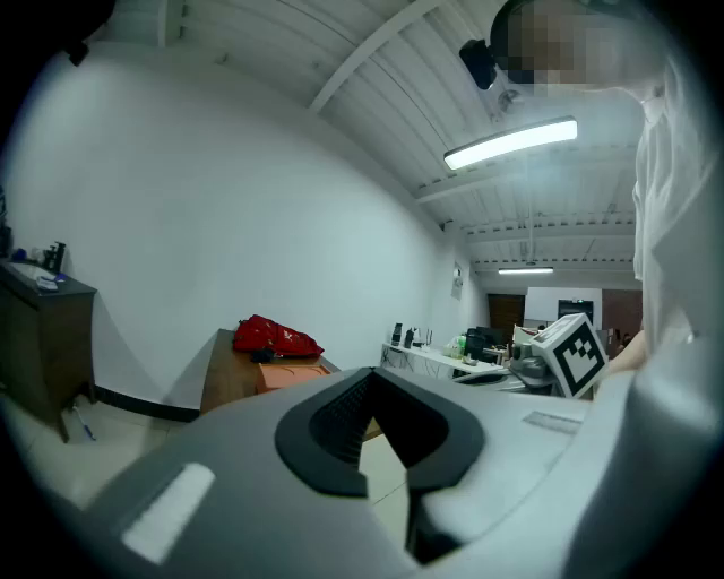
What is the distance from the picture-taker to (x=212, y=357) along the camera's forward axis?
0.519 metres

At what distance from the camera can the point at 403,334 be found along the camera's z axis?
2115 mm

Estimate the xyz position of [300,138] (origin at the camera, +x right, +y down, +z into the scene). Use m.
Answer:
(-0.559, -1.309, 1.144)

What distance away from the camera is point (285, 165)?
1.100 meters

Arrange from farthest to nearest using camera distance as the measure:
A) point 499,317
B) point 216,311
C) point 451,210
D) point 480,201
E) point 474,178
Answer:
point 499,317, point 451,210, point 480,201, point 474,178, point 216,311

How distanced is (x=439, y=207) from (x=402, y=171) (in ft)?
3.146

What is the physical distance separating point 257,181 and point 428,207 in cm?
248.1

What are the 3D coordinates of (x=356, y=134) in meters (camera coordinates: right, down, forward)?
(-0.090, -1.758, 1.538)

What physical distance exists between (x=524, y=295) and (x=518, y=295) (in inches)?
7.21

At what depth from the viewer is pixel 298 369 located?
0.564 meters

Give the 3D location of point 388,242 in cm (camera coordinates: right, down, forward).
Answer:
(27.2, -53.5, 191.0)

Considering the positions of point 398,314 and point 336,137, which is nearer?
point 336,137

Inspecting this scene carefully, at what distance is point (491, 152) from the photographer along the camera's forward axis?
1002 millimetres

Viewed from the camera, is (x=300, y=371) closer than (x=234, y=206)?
Yes

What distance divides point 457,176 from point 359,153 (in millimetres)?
1287

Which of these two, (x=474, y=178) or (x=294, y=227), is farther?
(x=474, y=178)

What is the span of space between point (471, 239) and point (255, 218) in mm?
3657

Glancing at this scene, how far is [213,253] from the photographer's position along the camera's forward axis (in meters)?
0.852

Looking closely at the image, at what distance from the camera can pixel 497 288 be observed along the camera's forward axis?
4.665 meters

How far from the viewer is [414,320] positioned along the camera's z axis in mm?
2310

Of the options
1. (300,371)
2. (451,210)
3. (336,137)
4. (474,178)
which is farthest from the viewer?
(451,210)

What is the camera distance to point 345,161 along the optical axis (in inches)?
57.98

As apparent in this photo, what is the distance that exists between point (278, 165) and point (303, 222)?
1.639 ft
